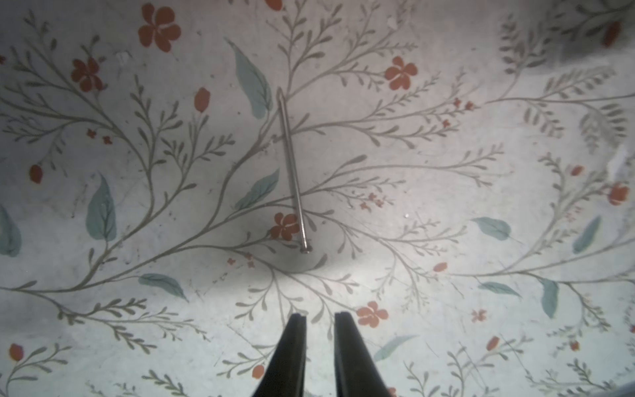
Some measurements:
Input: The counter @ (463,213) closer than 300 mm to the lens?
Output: yes
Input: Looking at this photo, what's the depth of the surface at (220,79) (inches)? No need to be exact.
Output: 4
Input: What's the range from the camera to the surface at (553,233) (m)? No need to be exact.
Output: 0.13
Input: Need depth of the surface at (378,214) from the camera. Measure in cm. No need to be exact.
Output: 12
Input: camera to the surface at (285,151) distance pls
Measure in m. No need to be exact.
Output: 0.11
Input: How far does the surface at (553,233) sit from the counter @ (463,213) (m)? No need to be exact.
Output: 0.06
